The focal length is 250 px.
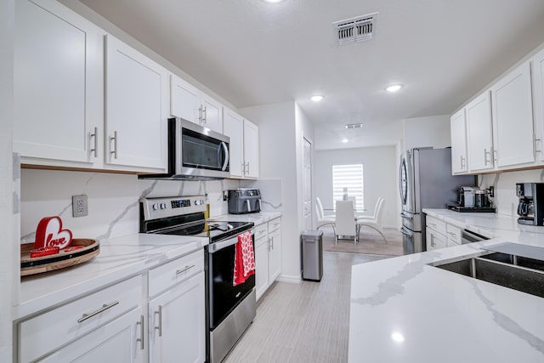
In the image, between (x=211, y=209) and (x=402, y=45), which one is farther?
(x=211, y=209)

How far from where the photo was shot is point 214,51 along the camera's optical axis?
2045 mm

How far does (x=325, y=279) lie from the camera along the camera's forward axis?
3.31 meters

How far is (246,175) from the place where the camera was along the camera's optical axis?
3004mm

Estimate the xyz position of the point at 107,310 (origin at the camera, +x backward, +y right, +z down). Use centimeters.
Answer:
(-99, -66, 52)

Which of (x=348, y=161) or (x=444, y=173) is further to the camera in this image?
(x=348, y=161)

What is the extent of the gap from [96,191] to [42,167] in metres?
0.35

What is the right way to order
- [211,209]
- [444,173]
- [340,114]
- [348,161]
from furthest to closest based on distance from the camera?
[348,161], [340,114], [444,173], [211,209]

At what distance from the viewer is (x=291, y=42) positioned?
6.32ft

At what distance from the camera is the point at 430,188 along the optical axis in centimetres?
332

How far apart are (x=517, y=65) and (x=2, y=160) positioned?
361 centimetres

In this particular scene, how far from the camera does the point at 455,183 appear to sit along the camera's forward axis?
3.28 meters

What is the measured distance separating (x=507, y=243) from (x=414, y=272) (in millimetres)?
791

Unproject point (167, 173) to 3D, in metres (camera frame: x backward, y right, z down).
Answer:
(-1.79, -0.76, -0.06)

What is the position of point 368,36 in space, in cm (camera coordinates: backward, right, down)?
(-185, 72, -108)

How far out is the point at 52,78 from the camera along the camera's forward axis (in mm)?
1076

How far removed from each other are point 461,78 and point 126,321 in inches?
139

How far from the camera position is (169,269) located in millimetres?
1316

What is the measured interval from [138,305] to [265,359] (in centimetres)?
110

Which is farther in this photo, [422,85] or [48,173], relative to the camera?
[422,85]

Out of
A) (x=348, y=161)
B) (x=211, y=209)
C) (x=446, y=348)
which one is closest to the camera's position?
(x=446, y=348)

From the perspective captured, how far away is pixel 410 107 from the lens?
11.8ft

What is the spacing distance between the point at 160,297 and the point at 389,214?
7145 mm
